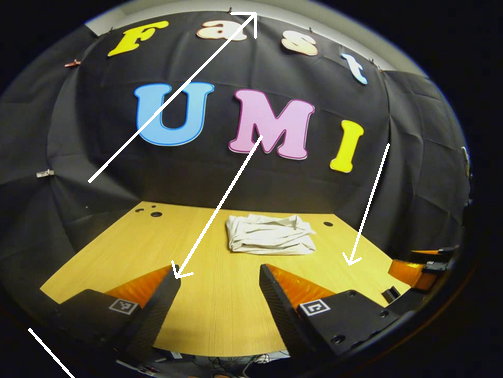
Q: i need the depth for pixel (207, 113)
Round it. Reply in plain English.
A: The distance between the camera and pixel (207, 113) comes out to 57 centimetres.
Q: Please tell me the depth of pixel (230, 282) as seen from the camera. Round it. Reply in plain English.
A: The range from the camera to pixel (230, 282) is 38 centimetres.
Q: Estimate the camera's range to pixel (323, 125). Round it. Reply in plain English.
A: From where the picture was taken, pixel (323, 125) is about 67 centimetres away.
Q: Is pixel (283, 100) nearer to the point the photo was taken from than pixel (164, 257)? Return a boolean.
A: false
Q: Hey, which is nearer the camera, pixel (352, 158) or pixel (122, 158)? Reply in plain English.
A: Checking pixel (352, 158) against pixel (122, 158), the one with less depth is pixel (122, 158).
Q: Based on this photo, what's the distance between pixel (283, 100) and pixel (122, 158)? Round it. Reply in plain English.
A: distance from pixel (283, 100) to pixel (122, 158) is roughly 76 centimetres
